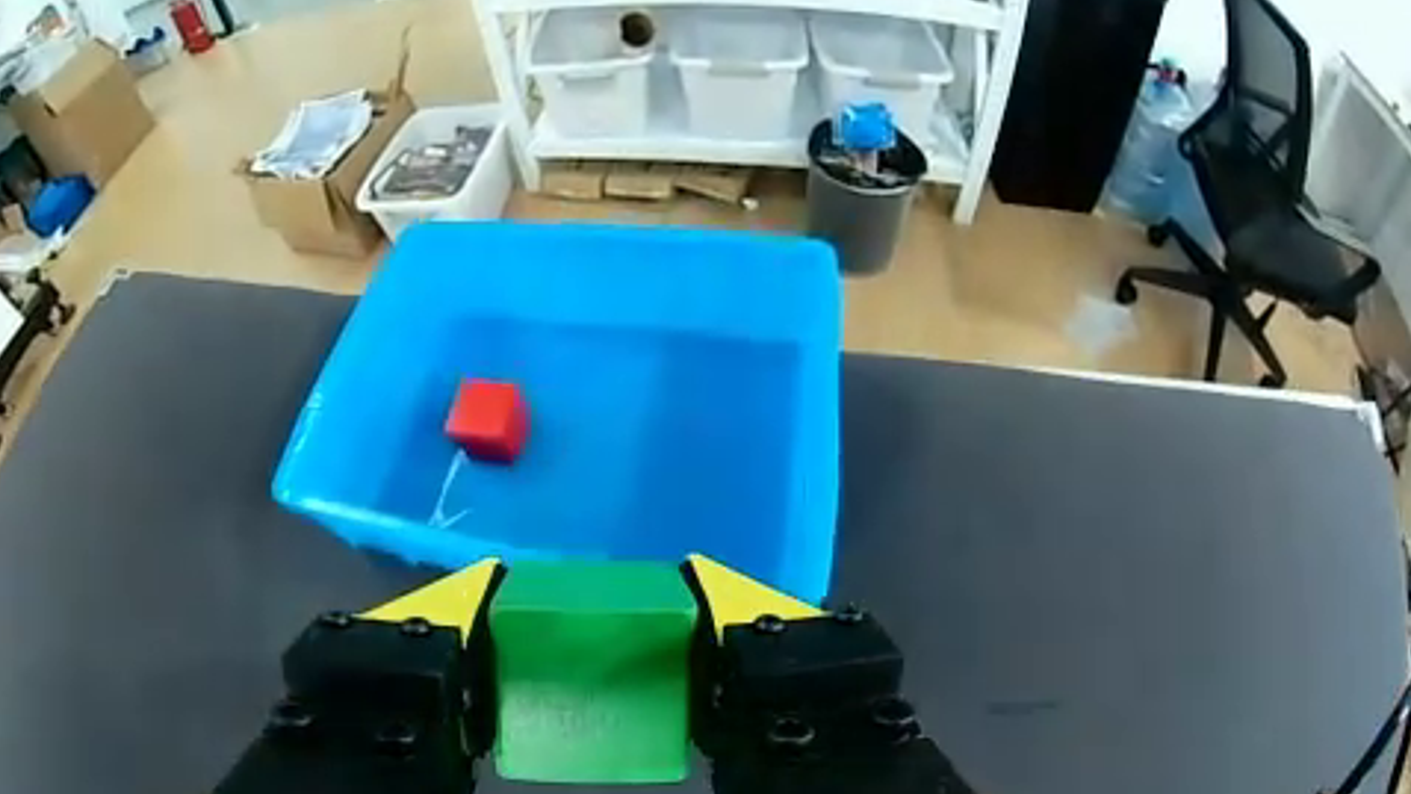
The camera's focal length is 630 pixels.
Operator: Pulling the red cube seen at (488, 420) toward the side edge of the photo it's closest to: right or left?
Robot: left
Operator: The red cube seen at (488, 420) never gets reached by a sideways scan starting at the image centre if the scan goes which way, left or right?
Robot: right
